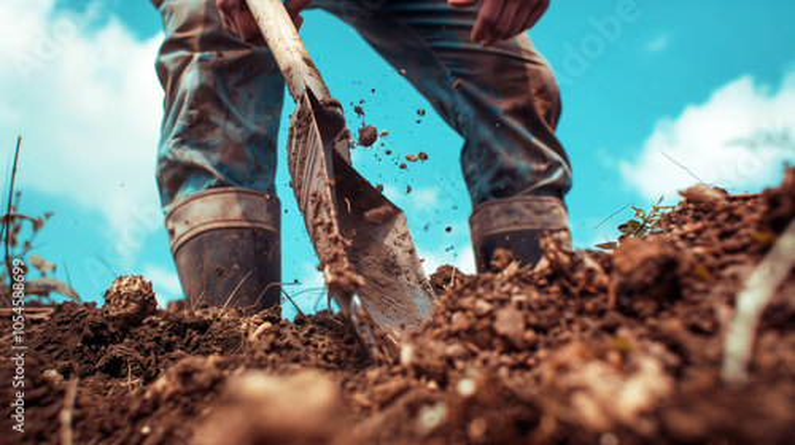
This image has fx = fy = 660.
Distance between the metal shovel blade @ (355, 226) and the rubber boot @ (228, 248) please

~19.6 centimetres

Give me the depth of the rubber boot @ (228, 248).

Depth: 90.4 centimetres.

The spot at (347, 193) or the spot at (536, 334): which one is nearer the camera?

The nearer one is the spot at (536, 334).

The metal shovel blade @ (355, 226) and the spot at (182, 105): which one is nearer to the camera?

The closer one is the metal shovel blade @ (355, 226).

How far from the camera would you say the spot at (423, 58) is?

115.0 centimetres from the camera.

